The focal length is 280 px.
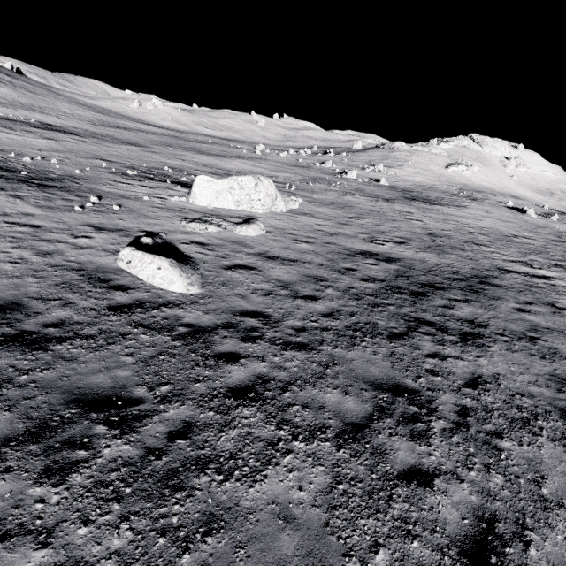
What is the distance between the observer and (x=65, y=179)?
16.4 meters

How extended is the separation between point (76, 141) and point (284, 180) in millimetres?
21900

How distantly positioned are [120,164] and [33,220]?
15114 millimetres

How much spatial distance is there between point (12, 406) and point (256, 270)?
24.9 feet

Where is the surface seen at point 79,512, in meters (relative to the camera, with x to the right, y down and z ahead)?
(-2.45, 2.76, 3.41)

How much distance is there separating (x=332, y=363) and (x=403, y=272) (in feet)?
29.7

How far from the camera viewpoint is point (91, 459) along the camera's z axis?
396 cm

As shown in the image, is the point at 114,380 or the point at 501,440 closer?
the point at 114,380

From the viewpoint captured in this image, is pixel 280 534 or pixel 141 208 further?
pixel 141 208

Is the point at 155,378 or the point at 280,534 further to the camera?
the point at 155,378

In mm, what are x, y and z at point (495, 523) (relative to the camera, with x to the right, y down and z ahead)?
(3168, 3576, 4215)

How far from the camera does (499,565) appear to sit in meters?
3.74

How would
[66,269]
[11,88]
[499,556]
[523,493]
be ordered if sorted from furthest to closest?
[11,88] > [66,269] > [523,493] > [499,556]

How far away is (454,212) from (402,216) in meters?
12.4

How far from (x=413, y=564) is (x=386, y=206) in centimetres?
3096

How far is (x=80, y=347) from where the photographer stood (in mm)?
5840

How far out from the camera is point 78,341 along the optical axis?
5.96m

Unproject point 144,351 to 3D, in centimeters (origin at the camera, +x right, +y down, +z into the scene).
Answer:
(-296, 146, 605)

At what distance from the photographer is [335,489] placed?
4.21 metres

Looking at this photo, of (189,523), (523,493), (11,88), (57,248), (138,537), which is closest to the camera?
(138,537)

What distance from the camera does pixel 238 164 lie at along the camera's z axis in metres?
38.5

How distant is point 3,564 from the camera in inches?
114

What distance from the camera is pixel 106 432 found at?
4.35m
